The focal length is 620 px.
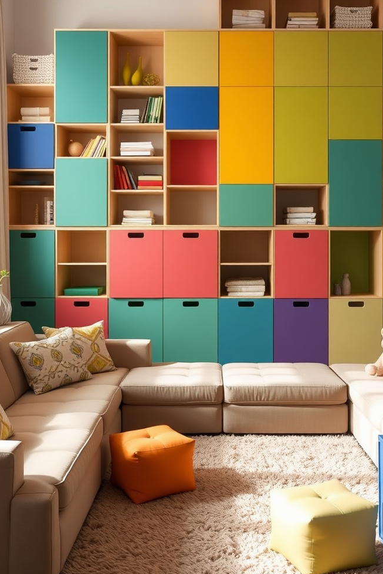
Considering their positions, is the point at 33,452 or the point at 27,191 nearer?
the point at 33,452

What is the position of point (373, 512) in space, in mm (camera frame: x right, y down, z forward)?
(631, 780, 2140)

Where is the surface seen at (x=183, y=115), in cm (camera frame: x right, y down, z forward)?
(-5, -125, 445)

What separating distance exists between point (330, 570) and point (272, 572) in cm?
20

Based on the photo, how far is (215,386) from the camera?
3551 millimetres

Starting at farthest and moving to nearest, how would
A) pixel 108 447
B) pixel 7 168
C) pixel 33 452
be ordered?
pixel 7 168, pixel 108 447, pixel 33 452

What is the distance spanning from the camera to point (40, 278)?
4598 mm

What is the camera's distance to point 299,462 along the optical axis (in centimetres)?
312

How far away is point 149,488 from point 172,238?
218 cm

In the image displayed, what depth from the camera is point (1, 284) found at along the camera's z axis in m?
4.04

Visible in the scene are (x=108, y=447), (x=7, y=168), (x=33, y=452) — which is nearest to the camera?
(x=33, y=452)

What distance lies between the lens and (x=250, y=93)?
14.5 feet

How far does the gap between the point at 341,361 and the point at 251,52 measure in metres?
2.34

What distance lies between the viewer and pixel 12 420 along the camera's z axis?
283cm

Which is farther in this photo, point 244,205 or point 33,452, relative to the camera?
point 244,205

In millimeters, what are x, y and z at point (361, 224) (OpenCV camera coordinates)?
(1243, -459, 4455)

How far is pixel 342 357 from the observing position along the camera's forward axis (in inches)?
176

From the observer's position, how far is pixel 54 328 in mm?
4567

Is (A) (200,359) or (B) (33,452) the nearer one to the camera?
(B) (33,452)

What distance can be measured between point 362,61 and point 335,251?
56.5 inches

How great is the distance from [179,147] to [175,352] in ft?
5.22

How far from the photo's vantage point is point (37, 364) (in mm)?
3351

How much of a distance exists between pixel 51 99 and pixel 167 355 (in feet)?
7.13
